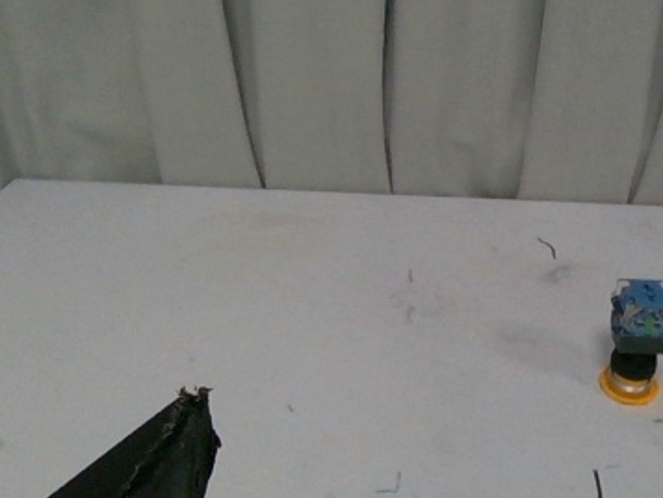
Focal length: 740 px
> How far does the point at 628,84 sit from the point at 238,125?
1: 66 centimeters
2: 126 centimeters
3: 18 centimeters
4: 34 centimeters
4: 34 centimeters
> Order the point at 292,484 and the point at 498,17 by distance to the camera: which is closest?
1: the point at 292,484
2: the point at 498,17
1: the point at 292,484
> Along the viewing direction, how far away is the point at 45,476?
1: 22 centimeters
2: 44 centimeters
2: 44 centimeters
